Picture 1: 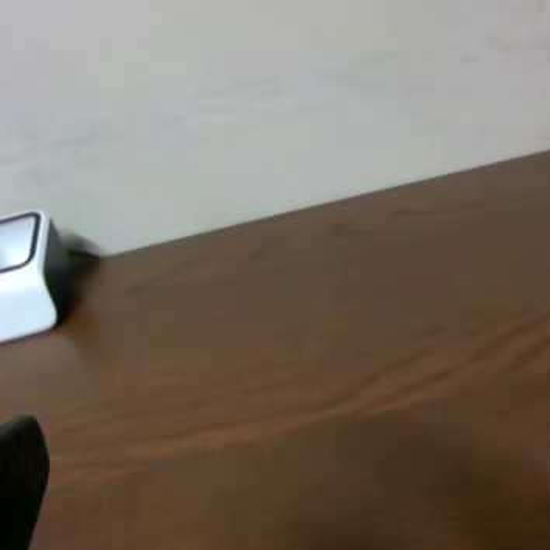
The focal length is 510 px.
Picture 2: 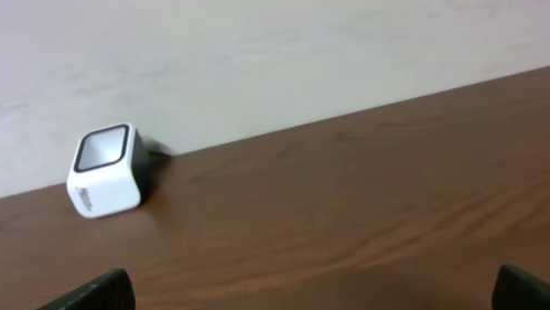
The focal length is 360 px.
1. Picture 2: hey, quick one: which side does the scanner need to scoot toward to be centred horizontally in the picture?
right
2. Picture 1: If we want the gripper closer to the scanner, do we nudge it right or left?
left
